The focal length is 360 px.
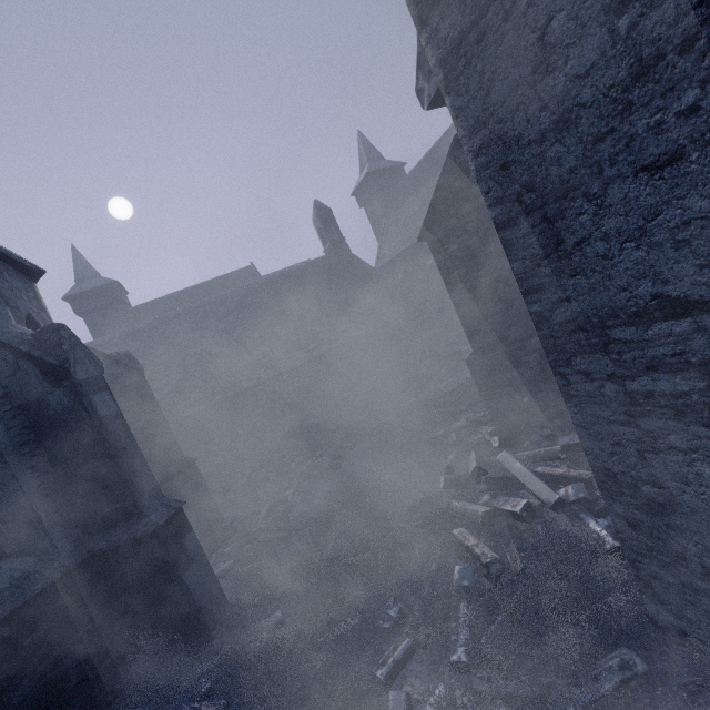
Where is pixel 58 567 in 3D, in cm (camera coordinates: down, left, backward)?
(295, 411, -492)

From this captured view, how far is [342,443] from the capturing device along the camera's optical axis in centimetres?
1180

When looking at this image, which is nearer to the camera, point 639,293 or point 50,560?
point 639,293

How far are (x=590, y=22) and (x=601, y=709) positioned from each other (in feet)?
15.8

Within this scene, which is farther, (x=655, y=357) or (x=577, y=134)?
(x=655, y=357)

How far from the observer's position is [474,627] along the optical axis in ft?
13.5

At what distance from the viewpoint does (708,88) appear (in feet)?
5.51

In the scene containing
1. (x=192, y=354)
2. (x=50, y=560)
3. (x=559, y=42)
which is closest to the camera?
(x=559, y=42)

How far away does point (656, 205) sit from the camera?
204cm

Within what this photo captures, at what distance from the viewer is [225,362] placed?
1959cm

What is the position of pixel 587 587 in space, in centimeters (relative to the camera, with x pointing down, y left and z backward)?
(252, -252, -385)

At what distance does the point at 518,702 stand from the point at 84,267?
1583 inches

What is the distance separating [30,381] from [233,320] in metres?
17.6

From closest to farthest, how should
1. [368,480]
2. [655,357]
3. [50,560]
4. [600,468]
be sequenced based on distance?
[655,357] → [600,468] → [50,560] → [368,480]

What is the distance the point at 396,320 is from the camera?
21.1 meters

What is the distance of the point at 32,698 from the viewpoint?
168 inches

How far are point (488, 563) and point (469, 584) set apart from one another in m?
0.36

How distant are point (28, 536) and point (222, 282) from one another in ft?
110

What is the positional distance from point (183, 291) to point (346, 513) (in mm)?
33593

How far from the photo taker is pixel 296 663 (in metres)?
4.28

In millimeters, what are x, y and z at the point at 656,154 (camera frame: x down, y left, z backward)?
(-1095, -1647, -1941)

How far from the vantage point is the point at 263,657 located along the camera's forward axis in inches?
185

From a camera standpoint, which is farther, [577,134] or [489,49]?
[489,49]
